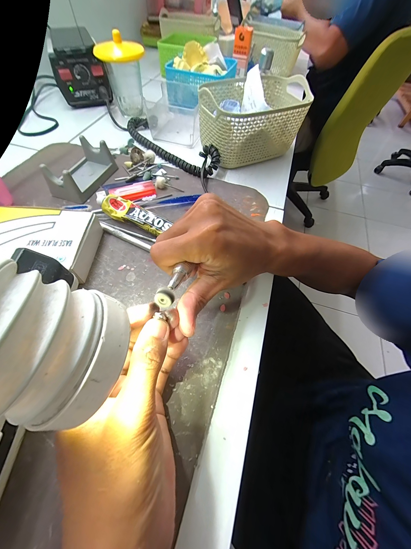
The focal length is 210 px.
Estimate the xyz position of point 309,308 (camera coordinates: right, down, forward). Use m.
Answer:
(0.267, 0.090, 0.538)

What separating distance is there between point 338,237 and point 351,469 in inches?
59.43

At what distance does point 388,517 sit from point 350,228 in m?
1.600

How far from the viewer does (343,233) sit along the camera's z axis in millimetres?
1456

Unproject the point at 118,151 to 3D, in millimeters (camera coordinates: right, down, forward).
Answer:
(-153, -213, 363)

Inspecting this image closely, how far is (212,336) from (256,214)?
18.5cm

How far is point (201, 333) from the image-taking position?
0.201m

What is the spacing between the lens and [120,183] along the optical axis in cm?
31.6

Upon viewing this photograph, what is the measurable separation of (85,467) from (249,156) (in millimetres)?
396

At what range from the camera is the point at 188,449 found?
0.154 metres

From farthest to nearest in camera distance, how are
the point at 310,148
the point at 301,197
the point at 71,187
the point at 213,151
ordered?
1. the point at 301,197
2. the point at 310,148
3. the point at 213,151
4. the point at 71,187

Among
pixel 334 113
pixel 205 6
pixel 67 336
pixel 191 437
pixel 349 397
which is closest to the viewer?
pixel 67 336

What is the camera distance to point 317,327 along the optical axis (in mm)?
510

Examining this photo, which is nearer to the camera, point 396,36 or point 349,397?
point 349,397

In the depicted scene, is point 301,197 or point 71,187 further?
point 301,197

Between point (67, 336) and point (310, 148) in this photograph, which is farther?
point (310, 148)

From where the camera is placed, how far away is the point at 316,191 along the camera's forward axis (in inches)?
56.69

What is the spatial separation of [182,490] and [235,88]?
0.510 meters

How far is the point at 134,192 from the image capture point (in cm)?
29.4

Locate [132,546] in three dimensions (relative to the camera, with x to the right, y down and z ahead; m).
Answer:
(-0.031, 0.115, 0.084)

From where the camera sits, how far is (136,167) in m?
0.336

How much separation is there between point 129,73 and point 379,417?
2.125 ft

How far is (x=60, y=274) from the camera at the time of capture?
176mm
